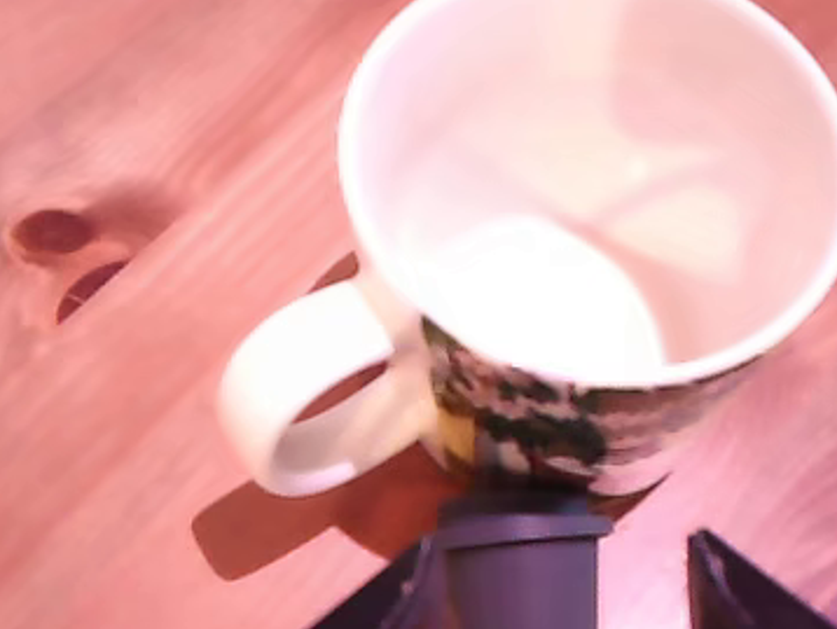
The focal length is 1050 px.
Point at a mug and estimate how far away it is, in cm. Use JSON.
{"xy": [602, 162], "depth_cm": 22.3}
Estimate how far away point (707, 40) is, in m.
0.187
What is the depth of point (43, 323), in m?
0.230
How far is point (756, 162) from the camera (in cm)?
19.1
